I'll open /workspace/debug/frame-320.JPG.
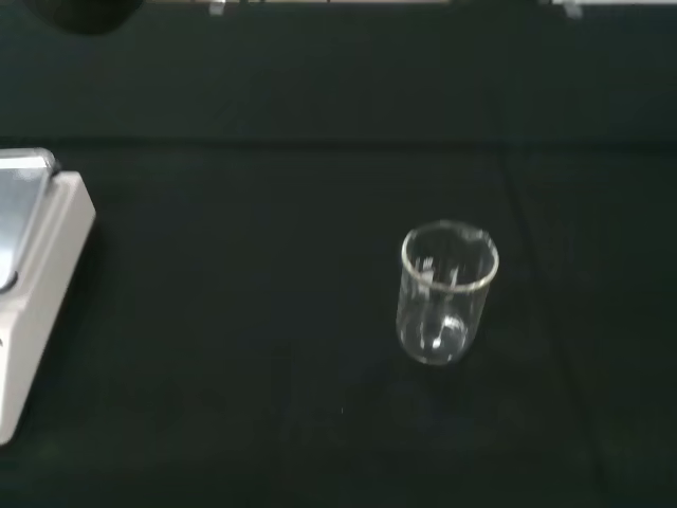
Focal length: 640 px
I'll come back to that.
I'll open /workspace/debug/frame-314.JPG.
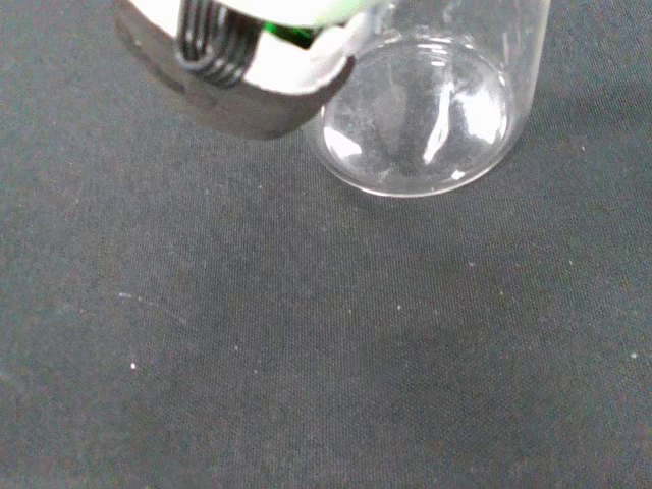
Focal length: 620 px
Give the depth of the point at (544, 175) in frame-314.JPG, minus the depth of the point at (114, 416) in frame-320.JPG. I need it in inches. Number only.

-11.8

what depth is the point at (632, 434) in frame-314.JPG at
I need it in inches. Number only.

5.1

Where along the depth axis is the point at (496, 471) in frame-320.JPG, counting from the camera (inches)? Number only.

17.6

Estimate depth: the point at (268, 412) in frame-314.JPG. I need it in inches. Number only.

5.6

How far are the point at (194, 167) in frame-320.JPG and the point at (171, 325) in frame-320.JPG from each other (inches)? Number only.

7.7

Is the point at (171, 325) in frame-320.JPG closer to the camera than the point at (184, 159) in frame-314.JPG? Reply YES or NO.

NO

